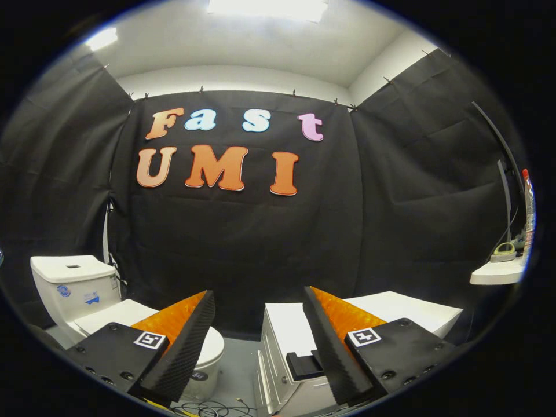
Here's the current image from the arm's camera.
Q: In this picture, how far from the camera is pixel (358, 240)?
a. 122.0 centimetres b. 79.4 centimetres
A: a. 122.0 centimetres
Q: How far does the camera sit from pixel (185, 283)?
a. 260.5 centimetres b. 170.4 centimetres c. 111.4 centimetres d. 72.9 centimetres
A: c. 111.4 centimetres
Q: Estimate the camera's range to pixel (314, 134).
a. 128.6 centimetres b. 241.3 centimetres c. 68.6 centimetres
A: a. 128.6 centimetres
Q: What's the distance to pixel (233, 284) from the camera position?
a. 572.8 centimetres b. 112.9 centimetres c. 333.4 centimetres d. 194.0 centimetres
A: b. 112.9 centimetres
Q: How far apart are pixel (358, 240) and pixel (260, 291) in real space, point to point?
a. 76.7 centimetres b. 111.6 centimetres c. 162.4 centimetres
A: a. 76.7 centimetres
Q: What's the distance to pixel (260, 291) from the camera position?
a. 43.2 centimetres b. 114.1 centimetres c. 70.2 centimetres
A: b. 114.1 centimetres
